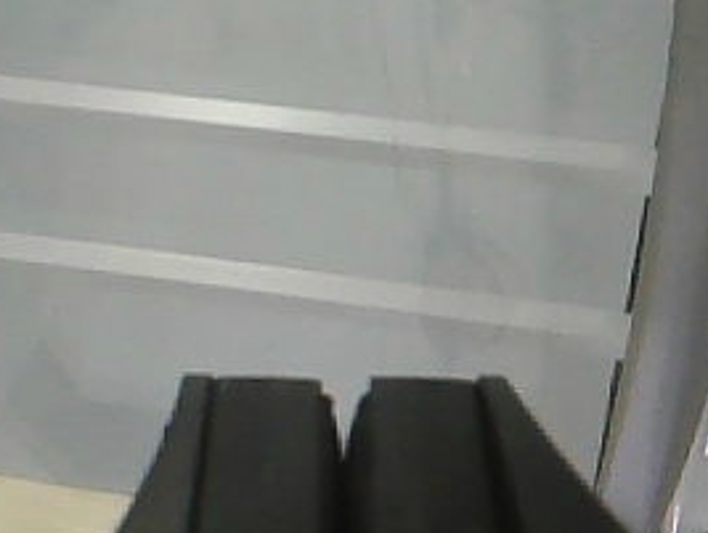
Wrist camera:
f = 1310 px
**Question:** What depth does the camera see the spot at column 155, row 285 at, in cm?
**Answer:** Roughly 45.1 cm from the viewpoint.

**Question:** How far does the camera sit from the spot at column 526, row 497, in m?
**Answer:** Roughly 0.100 m from the viewpoint.

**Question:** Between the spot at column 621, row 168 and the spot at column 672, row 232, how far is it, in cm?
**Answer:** Around 6.8 cm, point to point.

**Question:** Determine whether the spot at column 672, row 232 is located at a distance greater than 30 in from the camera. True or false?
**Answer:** false

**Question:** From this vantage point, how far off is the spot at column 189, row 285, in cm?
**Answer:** Estimated at 43.8 cm.

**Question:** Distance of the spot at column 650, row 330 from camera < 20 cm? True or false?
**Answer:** false

